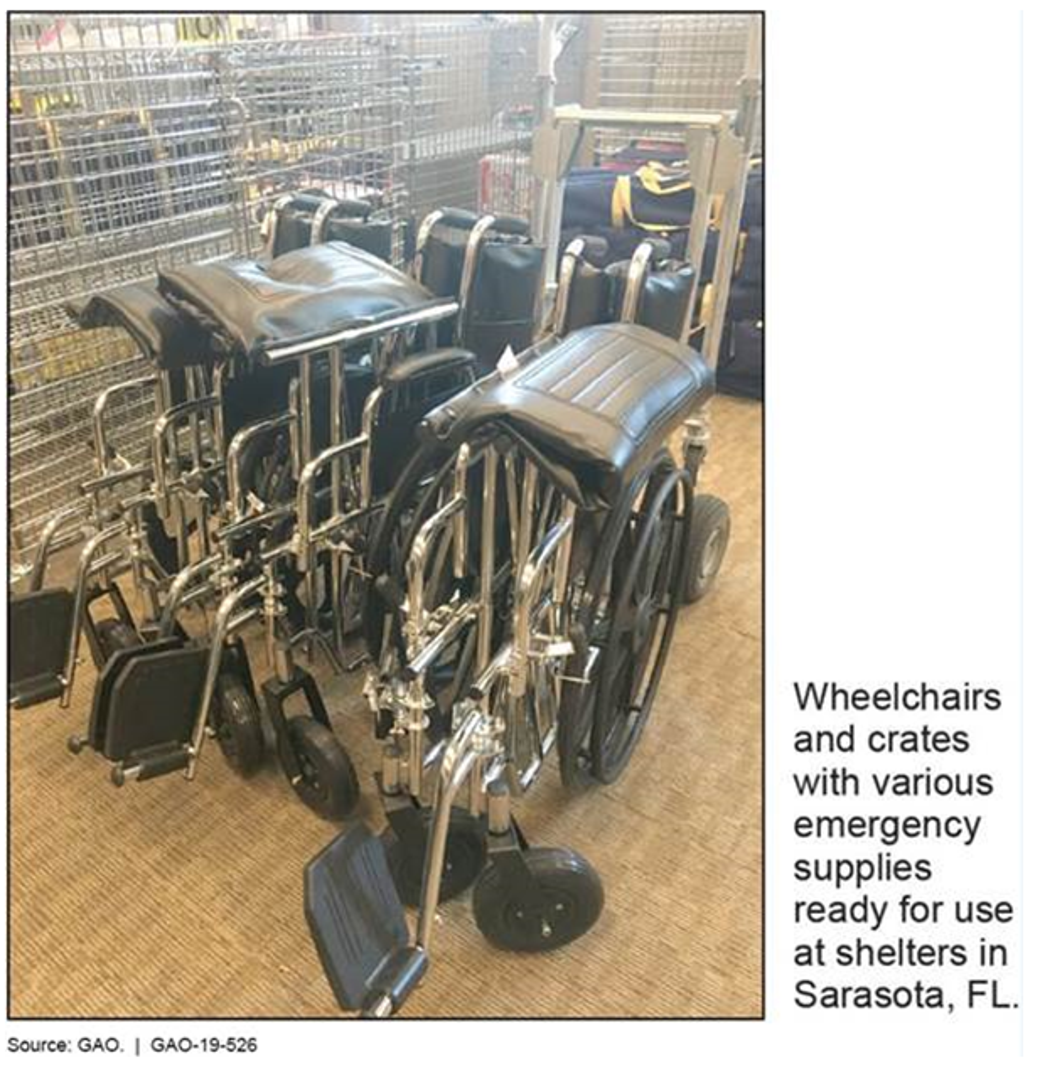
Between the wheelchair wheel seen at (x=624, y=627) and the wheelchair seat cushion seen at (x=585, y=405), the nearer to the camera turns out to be the wheelchair seat cushion.
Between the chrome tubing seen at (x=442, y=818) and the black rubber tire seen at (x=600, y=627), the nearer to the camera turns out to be the chrome tubing.
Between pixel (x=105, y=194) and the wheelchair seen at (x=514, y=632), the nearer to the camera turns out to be the wheelchair seen at (x=514, y=632).
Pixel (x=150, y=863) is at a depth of 2.11 metres.
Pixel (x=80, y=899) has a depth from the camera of 2.06 metres.
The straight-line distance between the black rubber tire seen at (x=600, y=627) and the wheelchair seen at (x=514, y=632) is 0.29 metres.
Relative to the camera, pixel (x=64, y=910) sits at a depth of 2.04 metres.
